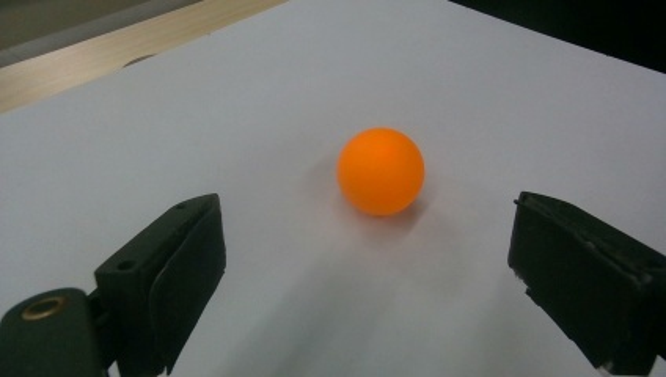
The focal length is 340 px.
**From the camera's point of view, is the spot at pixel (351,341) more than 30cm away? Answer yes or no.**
No.

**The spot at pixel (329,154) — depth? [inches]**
Approx. 8in.

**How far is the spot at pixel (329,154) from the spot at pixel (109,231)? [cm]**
Approx. 11cm.

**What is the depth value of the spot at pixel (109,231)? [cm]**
Approx. 16cm.

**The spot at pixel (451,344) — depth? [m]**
Approx. 0.13m.

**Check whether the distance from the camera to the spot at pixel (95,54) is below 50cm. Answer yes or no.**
Yes.

